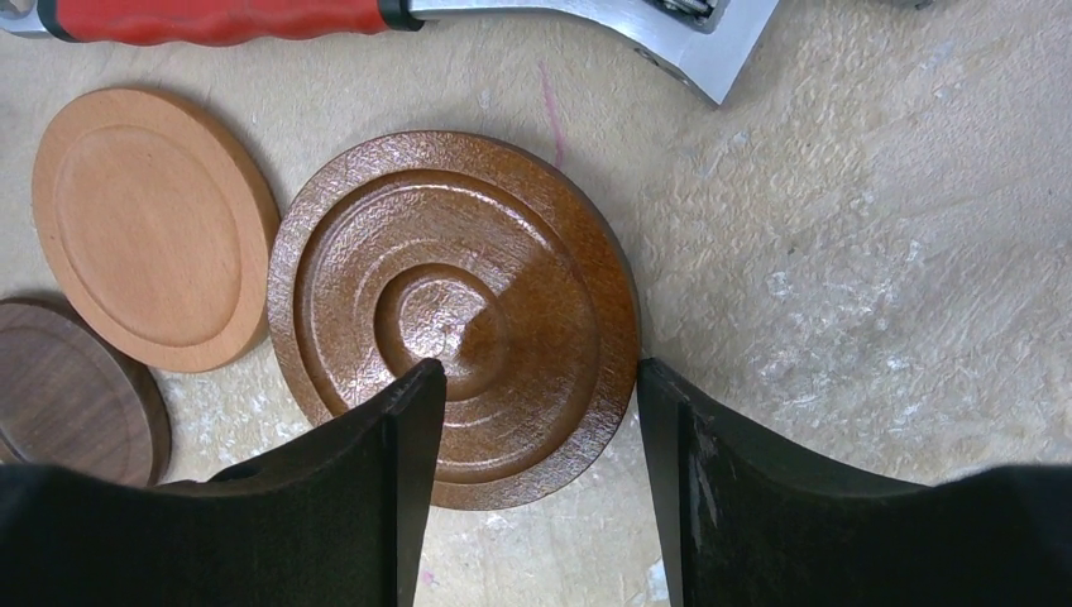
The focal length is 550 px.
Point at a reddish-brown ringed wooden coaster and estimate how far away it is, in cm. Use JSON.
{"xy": [448, 259], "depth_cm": 14.5}
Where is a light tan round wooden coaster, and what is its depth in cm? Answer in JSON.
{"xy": [154, 205], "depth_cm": 16.7}
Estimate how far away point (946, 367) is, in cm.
13.5
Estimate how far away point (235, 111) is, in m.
0.159
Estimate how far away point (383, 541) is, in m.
0.093
